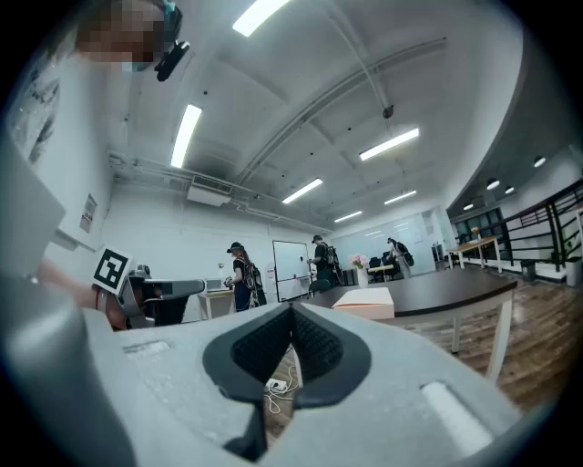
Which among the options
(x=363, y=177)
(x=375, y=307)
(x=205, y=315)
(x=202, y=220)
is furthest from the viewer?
(x=363, y=177)

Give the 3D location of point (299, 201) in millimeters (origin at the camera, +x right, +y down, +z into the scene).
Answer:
(303, -1388, 5568)

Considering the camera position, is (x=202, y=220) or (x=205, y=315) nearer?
(x=205, y=315)

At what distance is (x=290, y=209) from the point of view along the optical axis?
5.384 meters

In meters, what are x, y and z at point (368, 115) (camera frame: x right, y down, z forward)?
(1.591, -2.483, 2.107)

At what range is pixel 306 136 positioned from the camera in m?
2.654

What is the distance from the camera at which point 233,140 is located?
2.384 m

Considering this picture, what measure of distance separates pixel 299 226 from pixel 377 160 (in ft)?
12.273

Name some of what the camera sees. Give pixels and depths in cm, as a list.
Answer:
- pale slab (364,300): 54.8 cm

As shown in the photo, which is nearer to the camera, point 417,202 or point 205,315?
point 205,315

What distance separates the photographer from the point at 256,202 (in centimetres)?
430.1

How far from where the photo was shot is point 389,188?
4804 millimetres

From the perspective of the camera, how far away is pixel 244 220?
4.219 m

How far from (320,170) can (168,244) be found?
4.470 meters

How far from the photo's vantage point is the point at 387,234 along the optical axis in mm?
5126

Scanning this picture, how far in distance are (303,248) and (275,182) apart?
222.6 cm

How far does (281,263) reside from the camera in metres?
3.073

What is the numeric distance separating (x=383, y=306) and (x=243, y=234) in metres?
4.075
